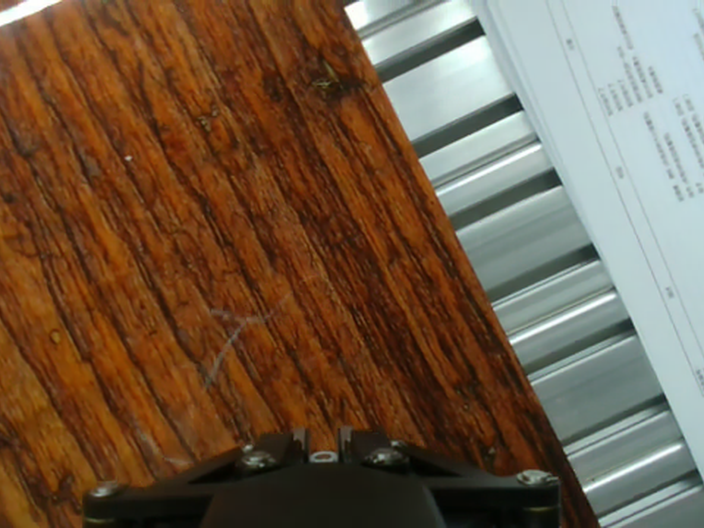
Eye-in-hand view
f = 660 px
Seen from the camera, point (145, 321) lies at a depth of 31.1 cm.
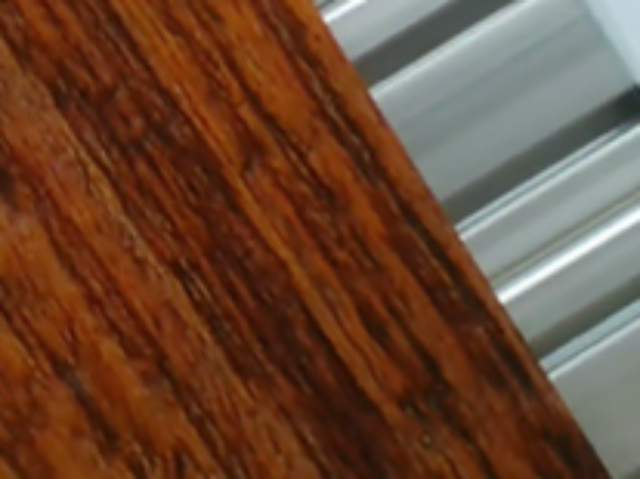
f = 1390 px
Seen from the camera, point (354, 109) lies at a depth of 32.7 cm.
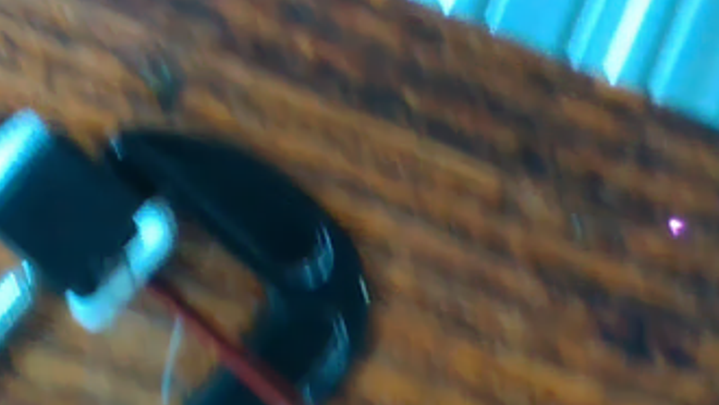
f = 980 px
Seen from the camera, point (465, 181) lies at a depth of 41.0 cm.
